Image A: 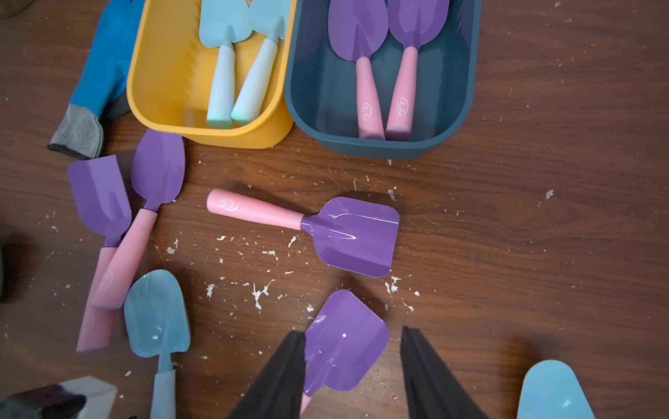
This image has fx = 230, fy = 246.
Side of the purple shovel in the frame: left.
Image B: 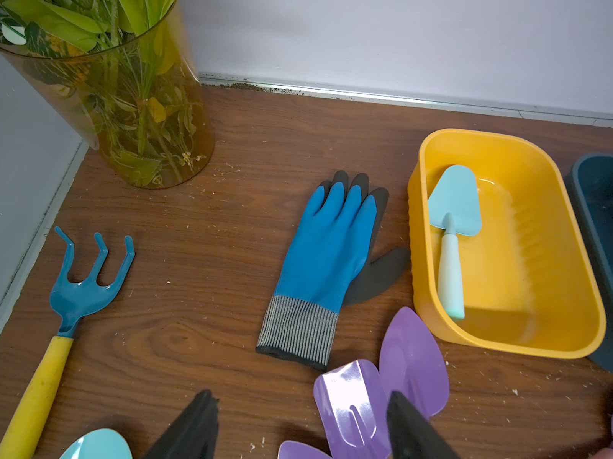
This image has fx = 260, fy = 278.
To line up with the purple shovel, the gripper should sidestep right.
